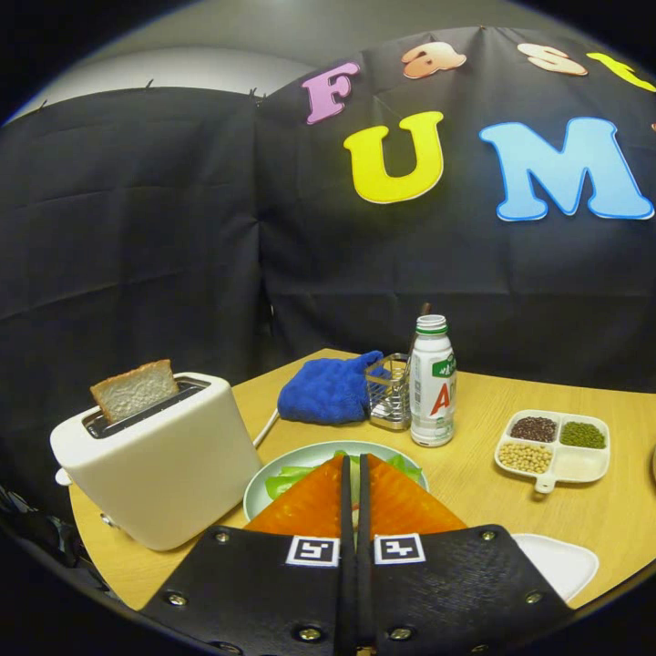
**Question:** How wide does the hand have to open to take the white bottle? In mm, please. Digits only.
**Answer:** 61

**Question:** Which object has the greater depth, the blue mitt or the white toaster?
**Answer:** blue mitt

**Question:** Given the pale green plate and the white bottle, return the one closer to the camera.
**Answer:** pale green plate

